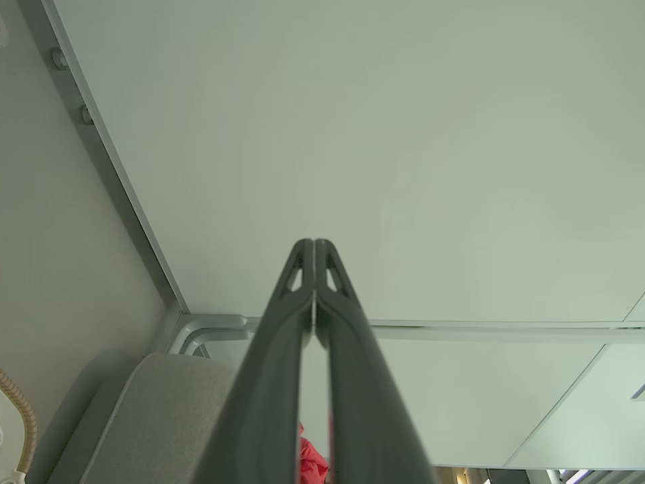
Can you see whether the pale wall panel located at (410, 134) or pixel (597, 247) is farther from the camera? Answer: pixel (597, 247)
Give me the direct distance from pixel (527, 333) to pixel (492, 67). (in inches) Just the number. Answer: 25.9
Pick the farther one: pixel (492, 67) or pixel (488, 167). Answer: pixel (488, 167)
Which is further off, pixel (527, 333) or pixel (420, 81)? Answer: pixel (527, 333)
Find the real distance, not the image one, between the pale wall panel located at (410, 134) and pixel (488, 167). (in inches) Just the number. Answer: 5.9
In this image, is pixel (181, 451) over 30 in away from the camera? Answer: No.
